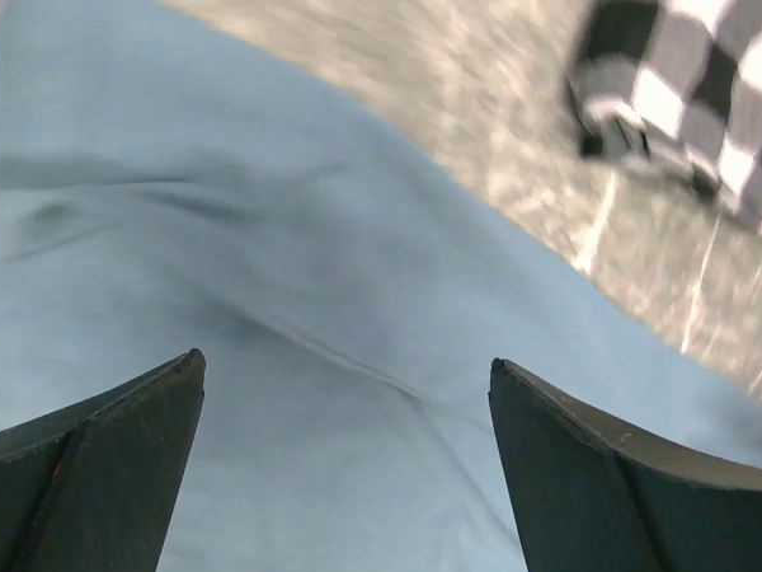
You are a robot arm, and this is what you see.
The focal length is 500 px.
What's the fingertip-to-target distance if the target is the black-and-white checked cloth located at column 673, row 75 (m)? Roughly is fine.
roughly 0.24 meters
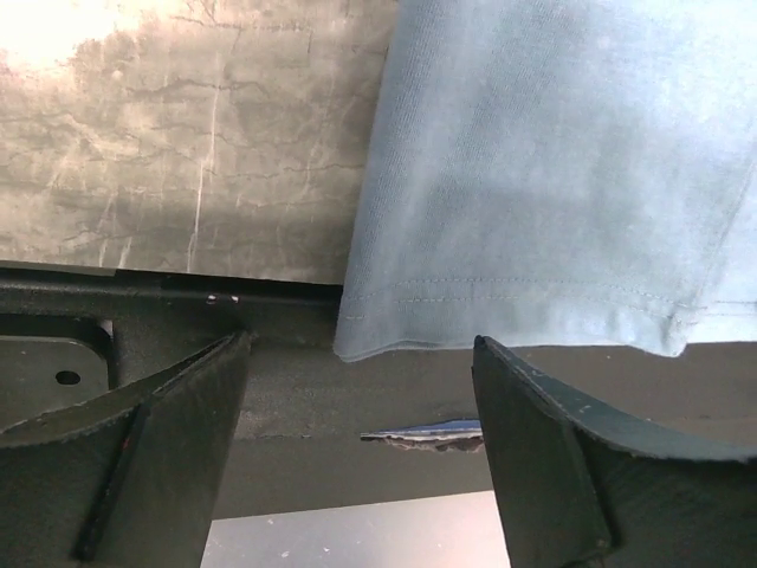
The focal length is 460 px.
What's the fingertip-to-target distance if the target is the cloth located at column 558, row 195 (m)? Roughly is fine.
roughly 0.08 meters
